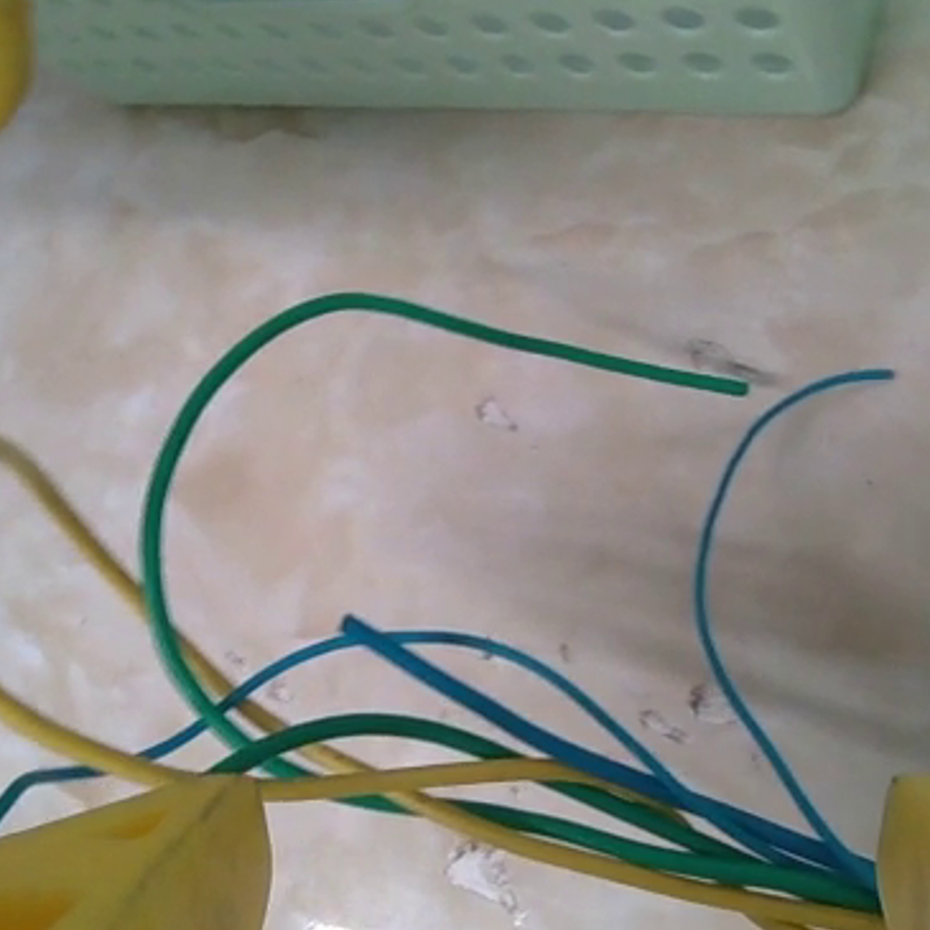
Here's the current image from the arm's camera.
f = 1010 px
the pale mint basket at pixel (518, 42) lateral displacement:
Left 1.1cm.
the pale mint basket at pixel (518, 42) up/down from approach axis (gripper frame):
Up 5.7cm.
